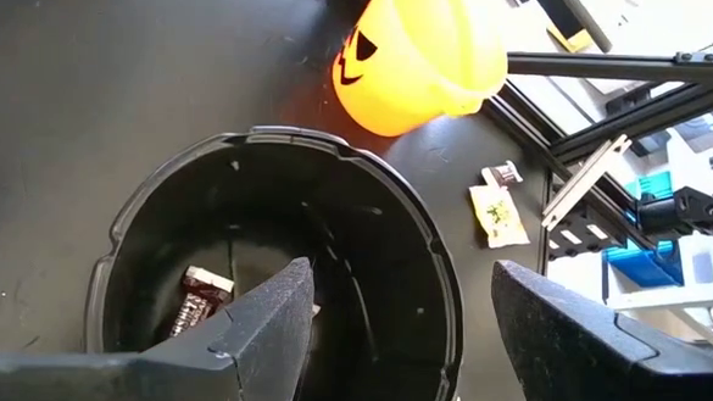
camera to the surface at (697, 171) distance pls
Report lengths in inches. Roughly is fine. 91in
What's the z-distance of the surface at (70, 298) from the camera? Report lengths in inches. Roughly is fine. 9in
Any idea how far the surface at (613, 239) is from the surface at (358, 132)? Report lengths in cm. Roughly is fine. 53cm
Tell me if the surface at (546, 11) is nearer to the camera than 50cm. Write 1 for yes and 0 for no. 0
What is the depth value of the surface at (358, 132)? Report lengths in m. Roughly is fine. 0.40m
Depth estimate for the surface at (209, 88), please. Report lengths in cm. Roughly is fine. 33cm
